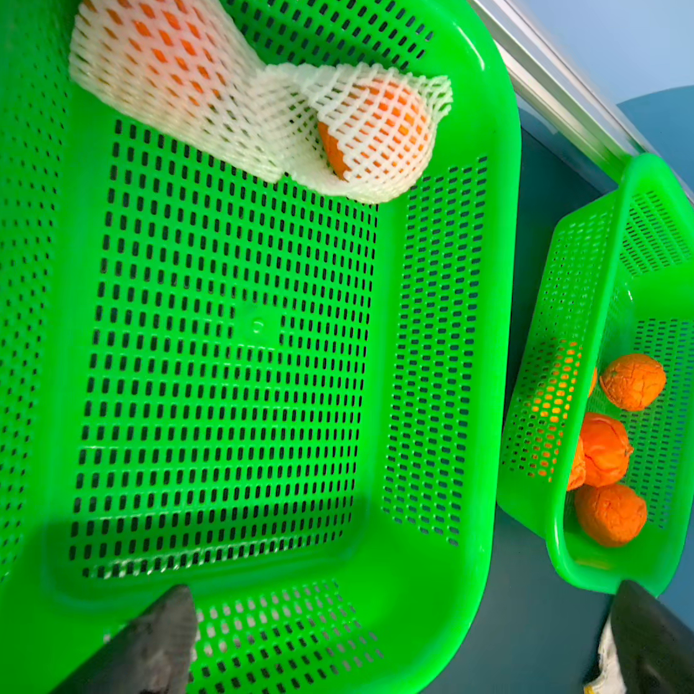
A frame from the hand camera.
Question: Robot, how far forward along the tool axis is the orange at pixel [612, 511] from your fingertips? (in cm) A rough figure will do.
Answer: 26

Question: left or right of the jaws: the orange at pixel [612, 511]
Answer: right

